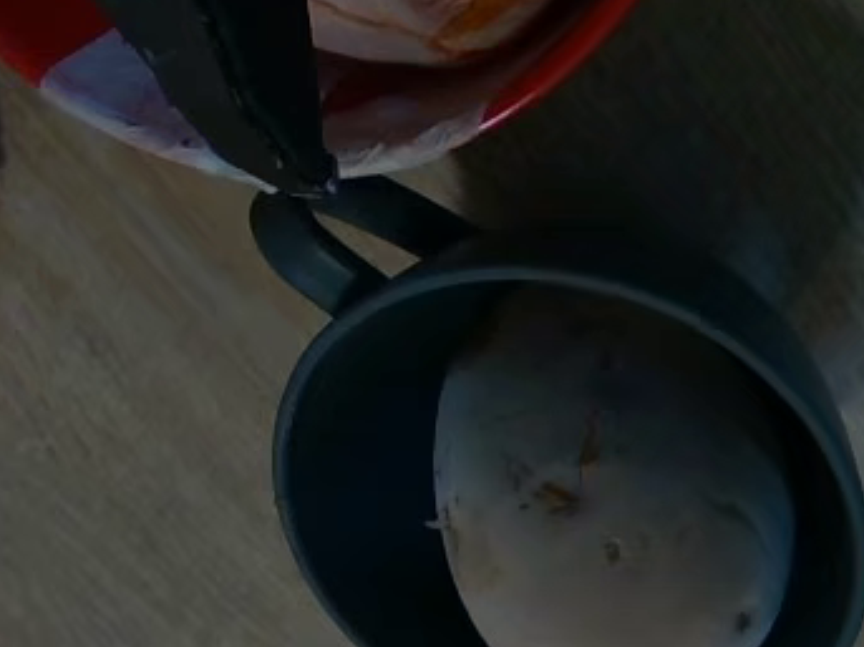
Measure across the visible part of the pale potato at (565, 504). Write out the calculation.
Actual span: about 6.3 cm
Endpoints: (437, 504), (789, 504)
Span in pixels = 789 - 437 = 352 px
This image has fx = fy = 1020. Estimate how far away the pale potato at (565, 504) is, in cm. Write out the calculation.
Depth = focal length * actual span / span in pixels = 1020 * 6.3 / 352 = 18.3 cm
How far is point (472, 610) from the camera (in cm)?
17.4
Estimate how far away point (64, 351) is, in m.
0.273
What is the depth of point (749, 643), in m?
0.174
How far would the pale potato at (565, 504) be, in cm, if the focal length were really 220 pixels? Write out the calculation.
Depth = focal length * actual span / span in pixels = 220 * 6.3 / 352 = 3.9 cm
